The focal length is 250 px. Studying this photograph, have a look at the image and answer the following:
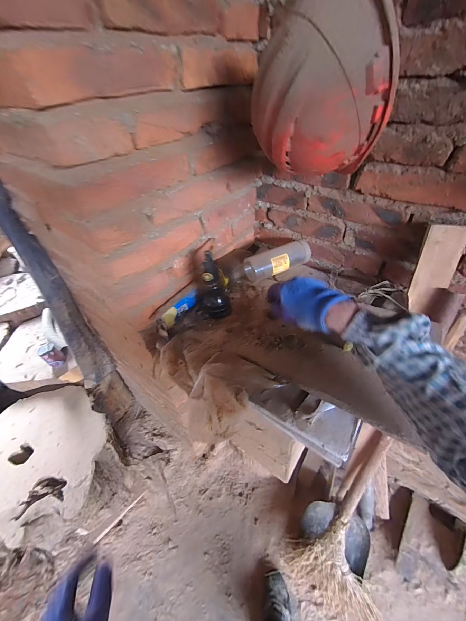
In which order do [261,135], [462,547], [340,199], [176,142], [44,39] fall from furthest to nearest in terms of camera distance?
[462,547] > [340,199] > [176,142] > [261,135] > [44,39]

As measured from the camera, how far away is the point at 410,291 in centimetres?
58.2

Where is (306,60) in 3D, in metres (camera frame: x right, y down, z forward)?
(0.092, -0.314, 0.312)

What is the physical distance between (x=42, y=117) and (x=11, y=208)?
405 mm

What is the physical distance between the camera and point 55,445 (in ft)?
3.06

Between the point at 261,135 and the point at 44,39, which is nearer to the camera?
the point at 44,39

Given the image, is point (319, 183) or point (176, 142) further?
point (319, 183)

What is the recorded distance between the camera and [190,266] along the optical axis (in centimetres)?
65.9

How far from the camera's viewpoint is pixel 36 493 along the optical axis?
822 mm

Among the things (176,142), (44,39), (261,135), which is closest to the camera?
(44,39)

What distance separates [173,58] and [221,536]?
164.9cm

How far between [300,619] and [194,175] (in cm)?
160.1

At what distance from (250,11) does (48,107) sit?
1.578 ft

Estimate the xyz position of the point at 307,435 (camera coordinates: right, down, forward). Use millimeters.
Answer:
(132, 219, 437)

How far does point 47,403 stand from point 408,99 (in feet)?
4.96

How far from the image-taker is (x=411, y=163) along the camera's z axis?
0.51 m

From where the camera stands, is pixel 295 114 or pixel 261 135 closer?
pixel 295 114

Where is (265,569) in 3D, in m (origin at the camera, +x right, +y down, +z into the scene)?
(0.141, 1.121, 1.073)

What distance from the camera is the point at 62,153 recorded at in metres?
0.35

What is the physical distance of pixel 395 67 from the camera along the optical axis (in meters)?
0.31

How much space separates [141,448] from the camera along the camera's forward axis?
54.45 inches

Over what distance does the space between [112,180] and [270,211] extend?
1.641ft

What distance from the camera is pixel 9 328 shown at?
4.379 feet
